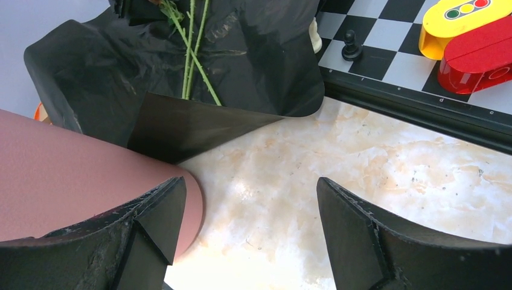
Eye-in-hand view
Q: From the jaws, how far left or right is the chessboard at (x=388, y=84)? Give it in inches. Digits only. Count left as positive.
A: -5.2
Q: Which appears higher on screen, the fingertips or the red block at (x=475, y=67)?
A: the red block at (x=475, y=67)
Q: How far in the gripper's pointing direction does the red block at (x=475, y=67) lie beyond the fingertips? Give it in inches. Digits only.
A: 3.6
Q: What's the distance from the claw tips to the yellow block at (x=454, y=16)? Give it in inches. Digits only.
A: 8.7
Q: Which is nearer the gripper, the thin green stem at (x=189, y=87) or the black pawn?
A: black pawn
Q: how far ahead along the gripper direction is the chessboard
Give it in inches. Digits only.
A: 5.0
